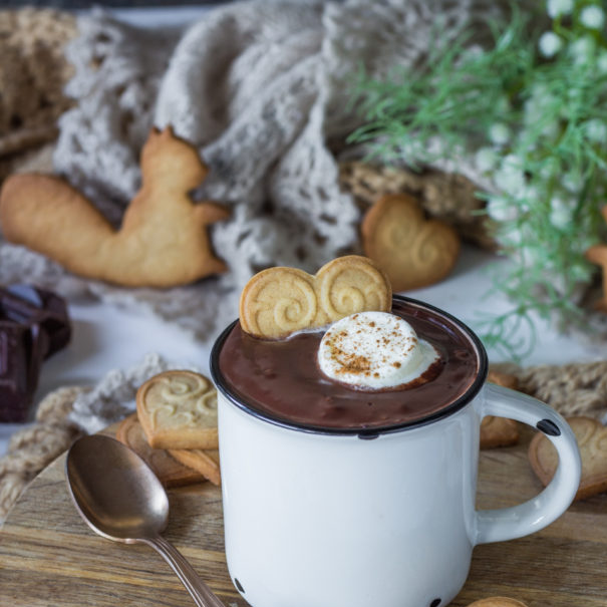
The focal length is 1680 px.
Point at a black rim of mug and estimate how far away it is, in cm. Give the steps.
Pixel: (361, 431)
Edge pixels: (222, 394), (487, 368)
Size in the image = sqrt((487 - 222)**2 + (394 - 368)**2) = 266 px
True size ~ 7.9 cm
Depth = focal length * true size / size in the image = 1680 * 7.9 / 266 = 49.9 cm
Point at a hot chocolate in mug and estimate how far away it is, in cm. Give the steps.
Pixel: (365, 481)
Edge pixels: (223, 500), (577, 450)
Size in the image = sqrt((577 - 223)**2 + (500 - 450)**2) = 358 px
True size ~ 10.8 cm
Depth = focal length * true size / size in the image = 1680 * 10.8 / 358 = 50.7 cm
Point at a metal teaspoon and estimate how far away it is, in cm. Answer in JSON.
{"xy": [143, 519], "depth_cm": 57.6}
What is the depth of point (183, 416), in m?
0.598
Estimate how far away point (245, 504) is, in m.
0.516
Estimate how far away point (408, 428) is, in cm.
48.3
